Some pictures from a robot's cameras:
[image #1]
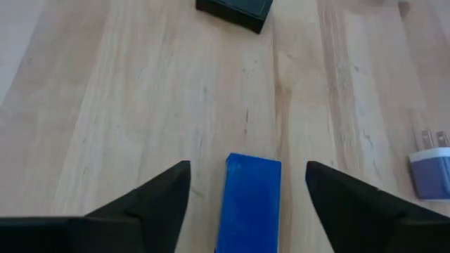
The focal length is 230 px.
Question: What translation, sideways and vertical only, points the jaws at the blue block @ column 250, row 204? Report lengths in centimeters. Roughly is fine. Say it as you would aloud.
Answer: right: zero centimetres and down: three centimetres

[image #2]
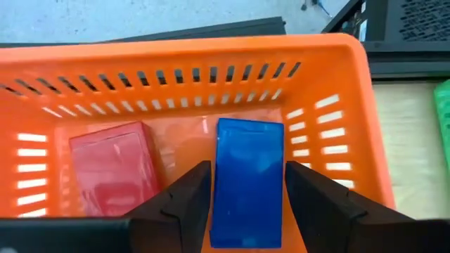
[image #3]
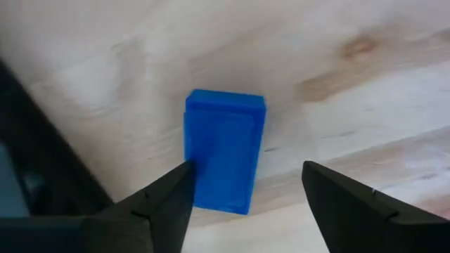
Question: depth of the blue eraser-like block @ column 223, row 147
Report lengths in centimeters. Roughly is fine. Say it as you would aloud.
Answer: eleven centimetres

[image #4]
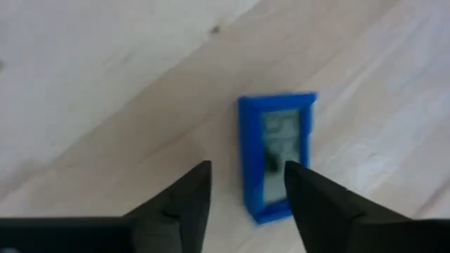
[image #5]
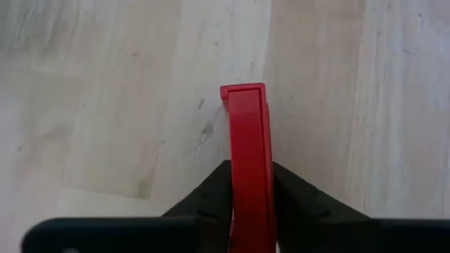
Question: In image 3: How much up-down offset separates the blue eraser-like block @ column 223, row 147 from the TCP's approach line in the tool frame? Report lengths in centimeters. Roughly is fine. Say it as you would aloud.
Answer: up: one centimetre

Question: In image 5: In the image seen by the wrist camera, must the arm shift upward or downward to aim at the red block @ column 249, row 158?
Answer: up

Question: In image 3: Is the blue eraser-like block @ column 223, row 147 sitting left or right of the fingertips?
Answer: left

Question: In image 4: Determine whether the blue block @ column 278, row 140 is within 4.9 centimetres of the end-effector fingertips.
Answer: yes

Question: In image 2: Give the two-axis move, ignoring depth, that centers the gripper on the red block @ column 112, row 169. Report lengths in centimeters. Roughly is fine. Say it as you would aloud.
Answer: left: seven centimetres and down: zero centimetres

